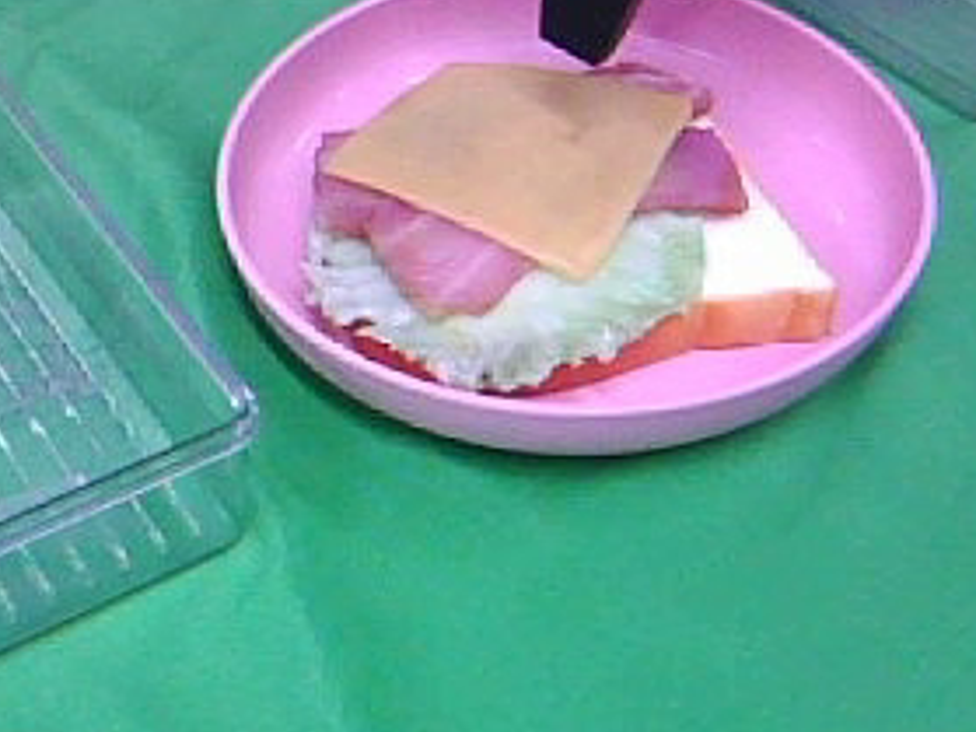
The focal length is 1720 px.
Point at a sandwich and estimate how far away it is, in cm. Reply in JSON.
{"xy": [529, 225], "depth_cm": 47.7}
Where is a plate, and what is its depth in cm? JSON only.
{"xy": [816, 124], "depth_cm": 54.3}
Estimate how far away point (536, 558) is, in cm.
45.6
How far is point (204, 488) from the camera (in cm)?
44.0
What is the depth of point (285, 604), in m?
0.448
